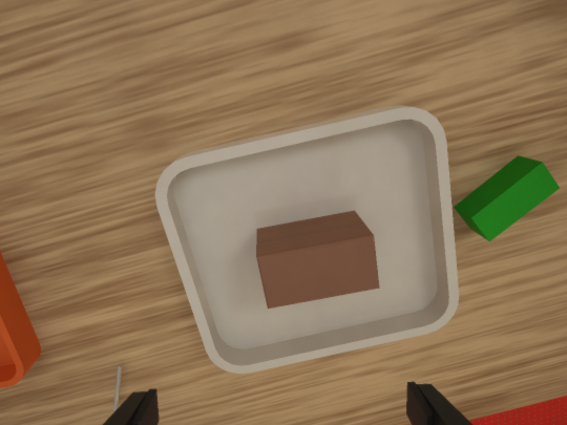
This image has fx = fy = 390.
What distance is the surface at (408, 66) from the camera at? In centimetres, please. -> 23.0 cm
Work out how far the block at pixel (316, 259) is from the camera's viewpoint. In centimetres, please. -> 21.1 cm
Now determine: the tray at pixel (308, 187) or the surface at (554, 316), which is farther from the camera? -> the surface at (554, 316)
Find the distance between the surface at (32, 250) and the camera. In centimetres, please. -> 25.1 cm
